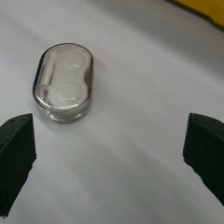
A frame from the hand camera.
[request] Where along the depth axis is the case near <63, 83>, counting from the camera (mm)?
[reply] It's 139mm away.
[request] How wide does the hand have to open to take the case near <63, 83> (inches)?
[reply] Around 1.6in across.
